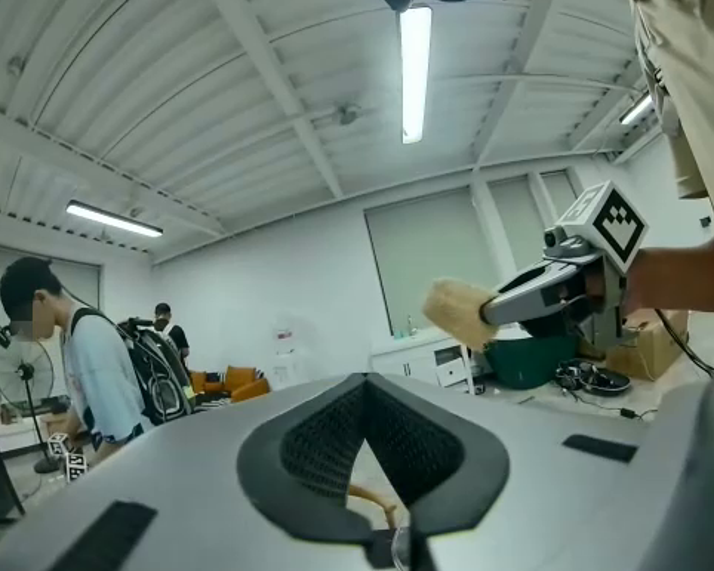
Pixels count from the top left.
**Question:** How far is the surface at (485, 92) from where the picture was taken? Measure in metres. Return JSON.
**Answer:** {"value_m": 1.49}

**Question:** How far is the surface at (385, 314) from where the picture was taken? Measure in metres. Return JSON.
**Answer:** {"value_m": 2.80}

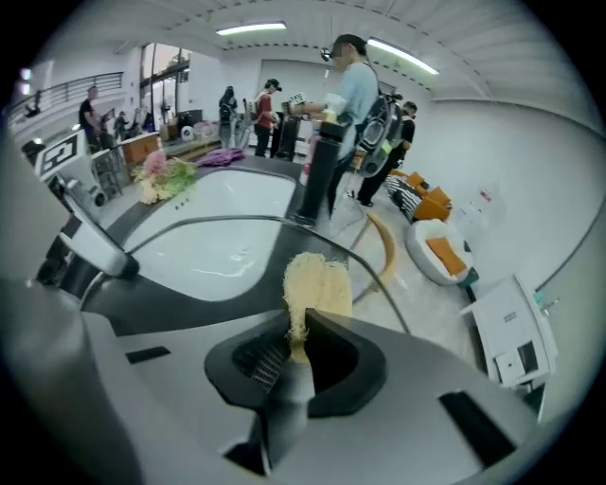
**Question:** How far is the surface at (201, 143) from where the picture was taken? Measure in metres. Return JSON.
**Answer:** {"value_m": 2.64}

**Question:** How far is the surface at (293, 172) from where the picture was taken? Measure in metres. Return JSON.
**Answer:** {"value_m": 0.50}

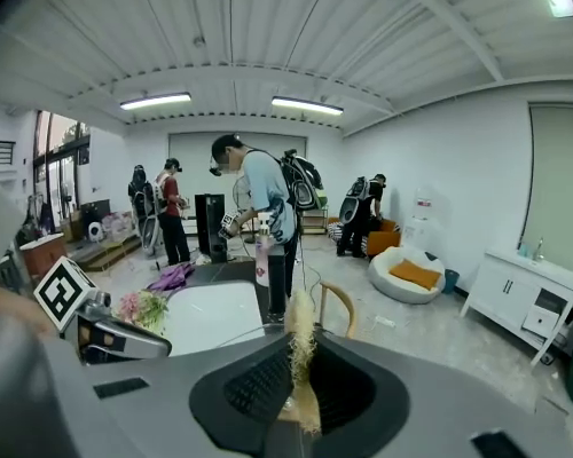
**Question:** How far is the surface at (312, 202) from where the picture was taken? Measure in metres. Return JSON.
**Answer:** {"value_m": 1.14}

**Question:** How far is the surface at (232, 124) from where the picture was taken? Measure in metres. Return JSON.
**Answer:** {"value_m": 3.96}

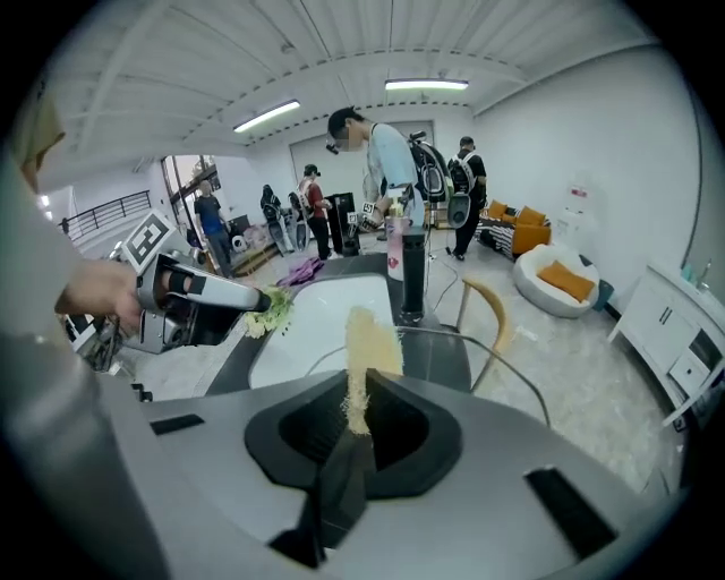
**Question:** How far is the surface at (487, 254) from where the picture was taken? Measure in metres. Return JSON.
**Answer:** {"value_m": 2.31}

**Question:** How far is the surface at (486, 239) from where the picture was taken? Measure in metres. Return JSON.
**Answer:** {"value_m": 2.50}

